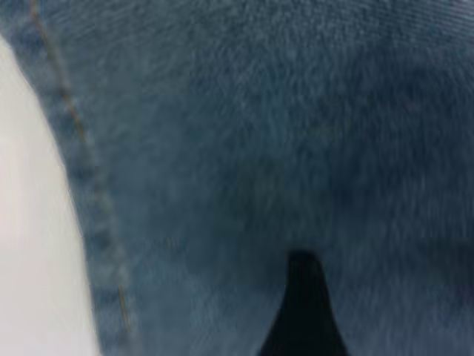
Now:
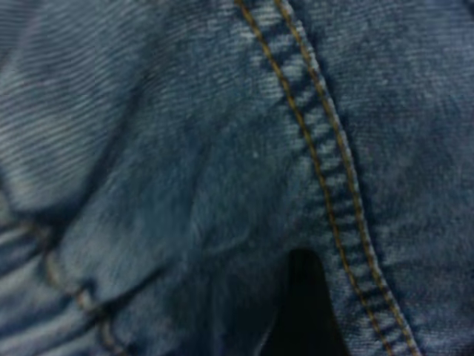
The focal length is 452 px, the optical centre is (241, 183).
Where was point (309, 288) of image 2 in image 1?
on the gripper
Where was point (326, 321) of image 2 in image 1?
on the gripper
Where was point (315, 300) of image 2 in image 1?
on the gripper
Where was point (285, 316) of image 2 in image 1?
on the gripper
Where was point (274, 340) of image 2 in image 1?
on the gripper
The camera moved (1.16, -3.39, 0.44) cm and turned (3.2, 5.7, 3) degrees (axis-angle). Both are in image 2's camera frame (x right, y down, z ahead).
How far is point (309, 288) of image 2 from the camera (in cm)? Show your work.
Match in image 1: it moves with the camera, so can't triangulate
Depth by eye ≈ 10.5 cm
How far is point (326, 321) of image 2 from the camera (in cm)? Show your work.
Match in image 1: it moves with the camera, so can't triangulate
Depth by eye ≈ 9.1 cm
